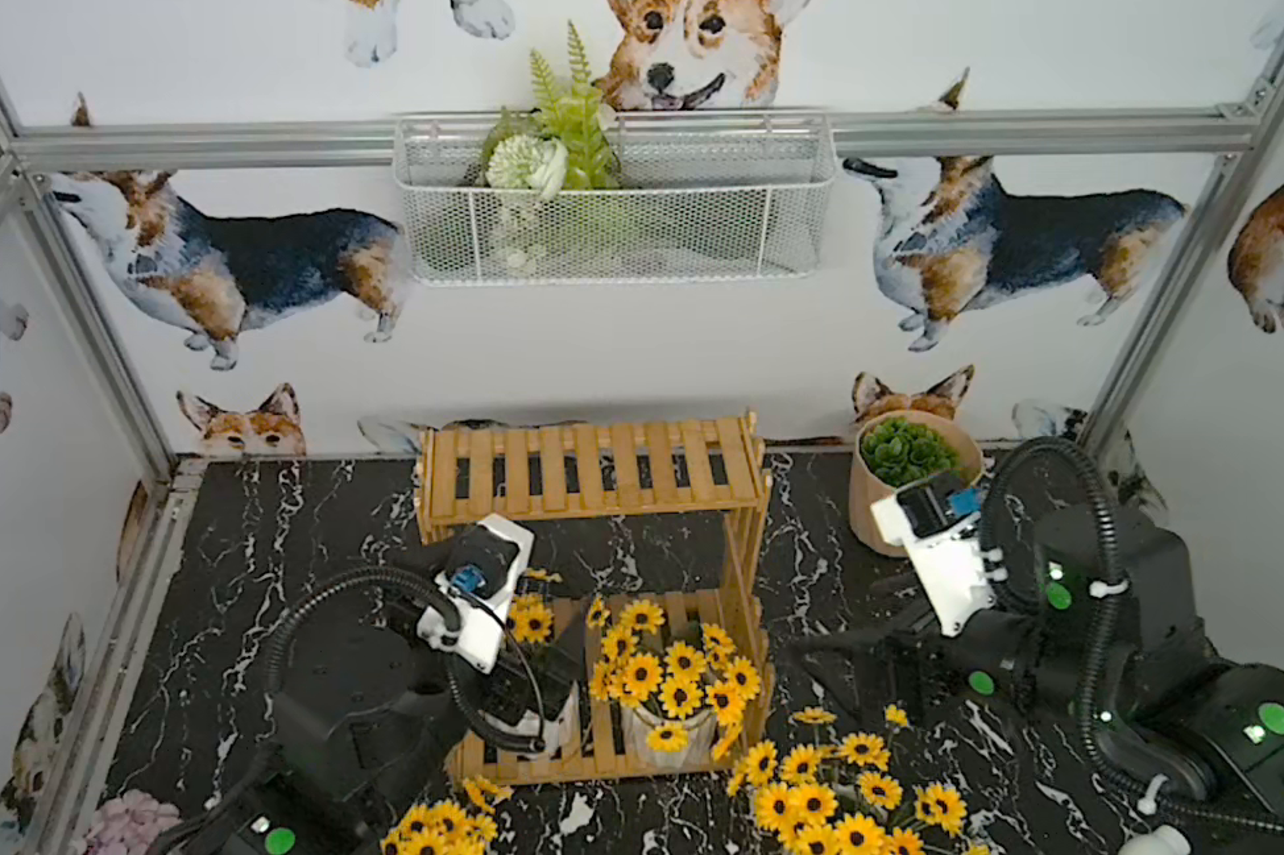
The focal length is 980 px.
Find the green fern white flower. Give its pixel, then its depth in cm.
(564, 141), 83.5 cm
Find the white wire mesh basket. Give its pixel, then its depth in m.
(730, 194), 0.860 m
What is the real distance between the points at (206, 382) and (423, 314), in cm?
28.7
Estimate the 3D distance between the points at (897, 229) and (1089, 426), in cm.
41.2
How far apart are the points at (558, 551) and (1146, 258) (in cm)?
73.0
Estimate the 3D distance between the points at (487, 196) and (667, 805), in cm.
58.5
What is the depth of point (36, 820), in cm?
98.9
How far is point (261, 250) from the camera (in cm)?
105.1
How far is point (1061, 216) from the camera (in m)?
1.038
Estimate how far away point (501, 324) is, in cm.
113.7
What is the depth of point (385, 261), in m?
1.060
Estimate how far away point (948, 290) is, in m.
1.115
